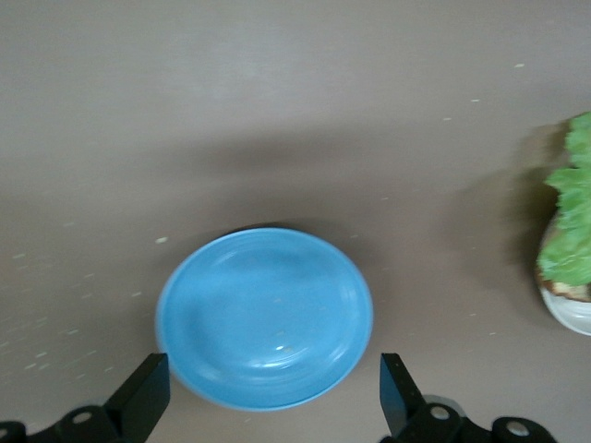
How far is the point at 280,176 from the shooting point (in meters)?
0.32

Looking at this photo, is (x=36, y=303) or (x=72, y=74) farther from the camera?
(x=36, y=303)

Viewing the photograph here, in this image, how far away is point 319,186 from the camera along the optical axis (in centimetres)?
32.7

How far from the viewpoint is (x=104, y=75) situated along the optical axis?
0.28m

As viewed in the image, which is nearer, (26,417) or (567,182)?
(567,182)

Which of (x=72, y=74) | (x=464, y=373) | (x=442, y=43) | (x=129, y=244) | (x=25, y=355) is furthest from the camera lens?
(x=464, y=373)

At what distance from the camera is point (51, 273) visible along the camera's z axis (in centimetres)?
32.6

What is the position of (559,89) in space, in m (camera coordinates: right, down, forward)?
(0.238, -0.125, 0.324)

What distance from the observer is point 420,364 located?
402 mm

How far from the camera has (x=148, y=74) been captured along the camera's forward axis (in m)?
0.28

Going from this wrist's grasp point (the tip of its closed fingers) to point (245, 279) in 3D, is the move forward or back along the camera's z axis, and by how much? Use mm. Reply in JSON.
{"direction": "forward", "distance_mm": 174}

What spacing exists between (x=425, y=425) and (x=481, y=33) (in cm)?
32.2

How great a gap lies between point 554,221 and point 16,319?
517 mm

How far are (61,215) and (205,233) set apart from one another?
4.90 inches

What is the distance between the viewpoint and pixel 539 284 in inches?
15.26

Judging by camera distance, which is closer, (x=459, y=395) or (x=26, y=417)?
(x=26, y=417)

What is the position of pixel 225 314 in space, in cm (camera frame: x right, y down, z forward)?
(-7.1, 8.6, 34.8)

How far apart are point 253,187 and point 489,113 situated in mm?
225

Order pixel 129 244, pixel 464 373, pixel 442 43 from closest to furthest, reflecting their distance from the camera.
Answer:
pixel 442 43, pixel 129 244, pixel 464 373

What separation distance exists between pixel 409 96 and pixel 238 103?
148mm

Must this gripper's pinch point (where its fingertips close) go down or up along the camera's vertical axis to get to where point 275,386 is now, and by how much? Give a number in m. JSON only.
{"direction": "down", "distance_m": 0.107}

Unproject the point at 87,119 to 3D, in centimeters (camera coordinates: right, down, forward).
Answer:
(-17.2, -8.6, 28.9)

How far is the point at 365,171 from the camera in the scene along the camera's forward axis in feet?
1.07

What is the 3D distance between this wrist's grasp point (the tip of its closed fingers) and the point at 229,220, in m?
0.18

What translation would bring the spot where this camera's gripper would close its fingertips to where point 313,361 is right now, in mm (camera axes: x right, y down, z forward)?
(26, 80, 209)

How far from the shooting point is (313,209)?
0.33 m

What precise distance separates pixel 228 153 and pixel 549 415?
1.654 ft
